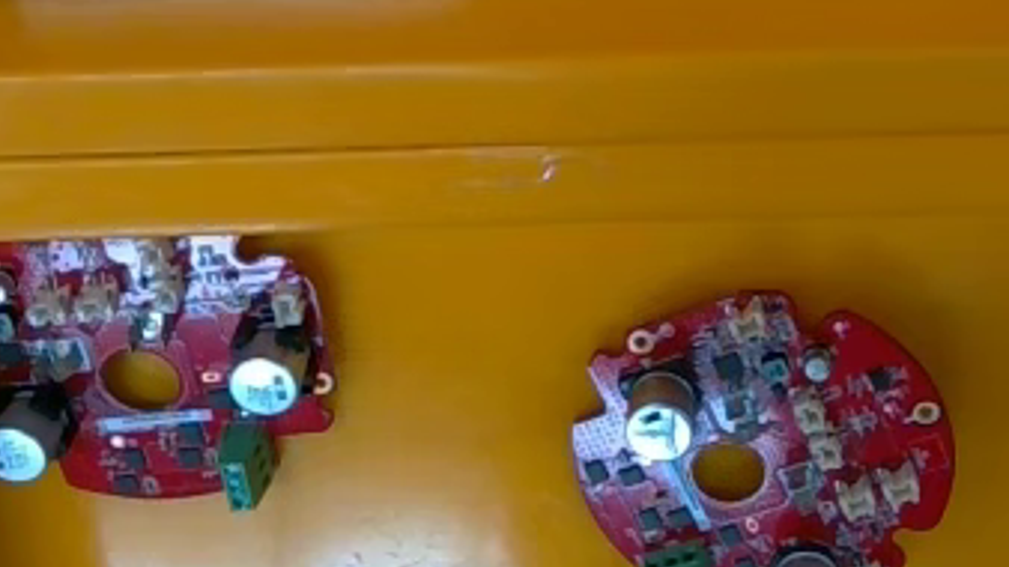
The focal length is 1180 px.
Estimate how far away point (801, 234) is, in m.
0.276
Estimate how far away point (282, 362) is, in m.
0.259
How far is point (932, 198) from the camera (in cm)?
20.6
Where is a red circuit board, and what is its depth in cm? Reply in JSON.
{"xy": [855, 452], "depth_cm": 28.1}
